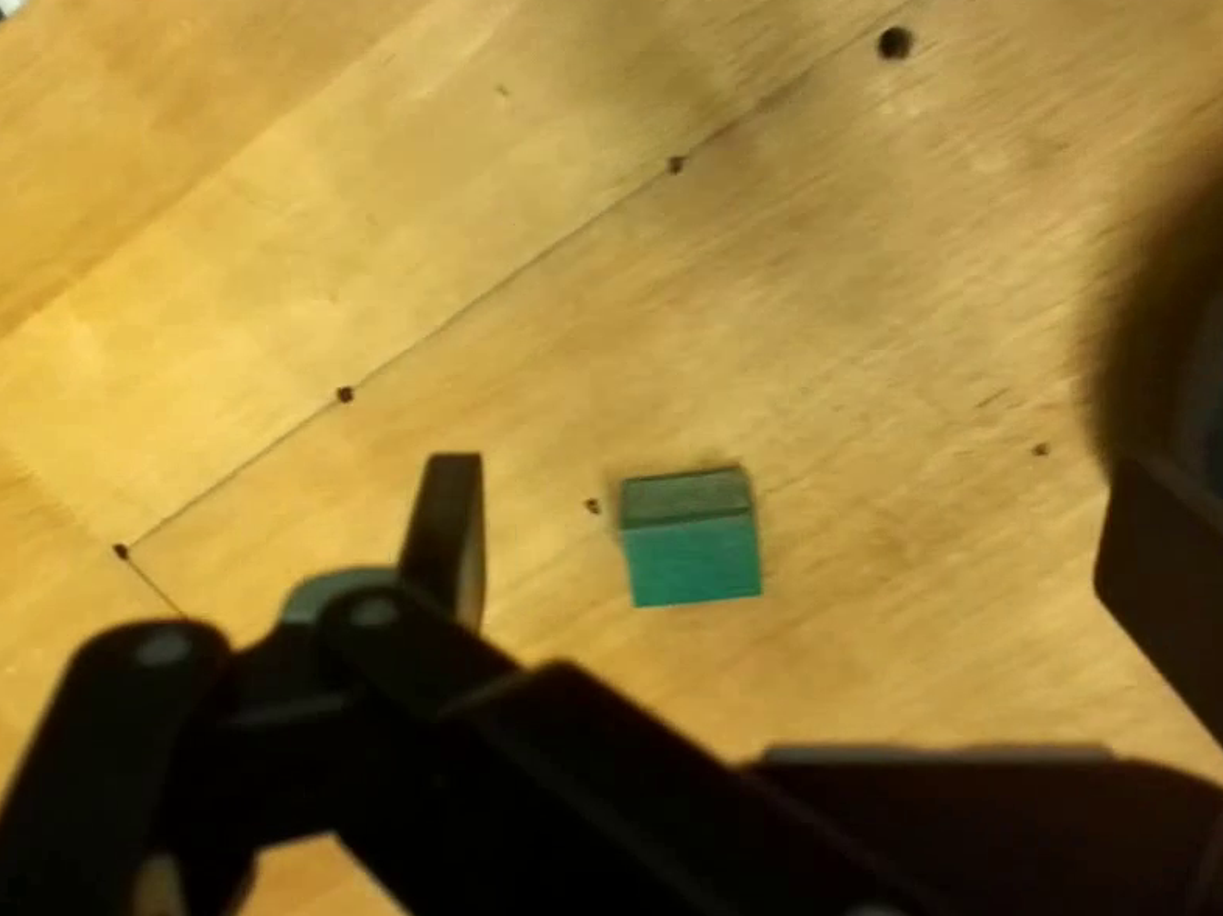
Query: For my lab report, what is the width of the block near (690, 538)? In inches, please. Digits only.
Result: 1.7
